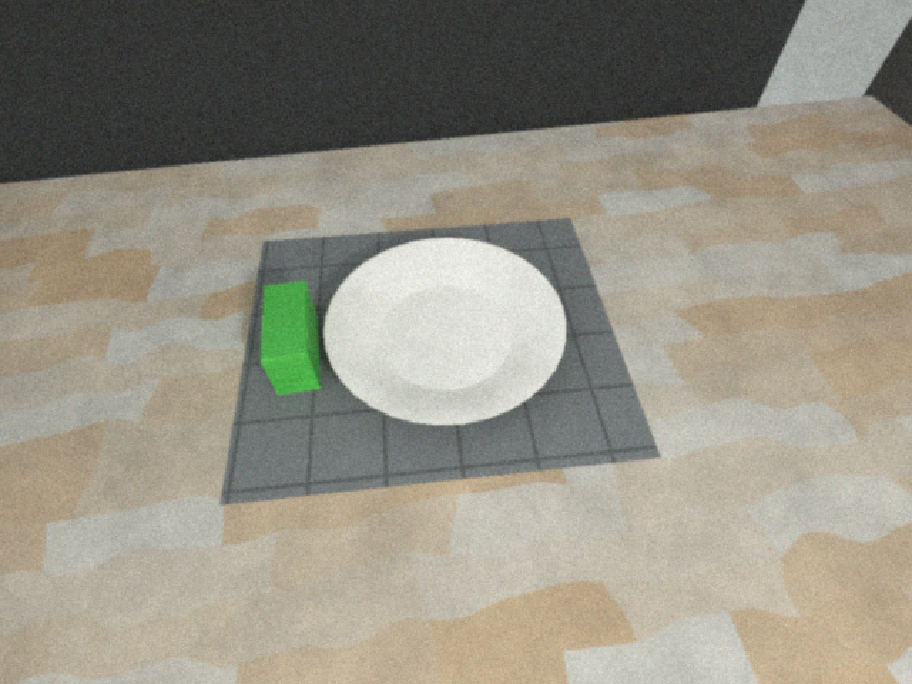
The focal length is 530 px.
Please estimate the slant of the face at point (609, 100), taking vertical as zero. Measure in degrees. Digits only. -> 0
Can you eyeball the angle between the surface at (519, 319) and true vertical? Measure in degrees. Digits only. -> 67
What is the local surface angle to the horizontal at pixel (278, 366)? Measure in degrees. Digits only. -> 90
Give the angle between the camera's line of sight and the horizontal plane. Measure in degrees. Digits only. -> 52
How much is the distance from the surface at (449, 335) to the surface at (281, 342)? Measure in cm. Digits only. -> 13
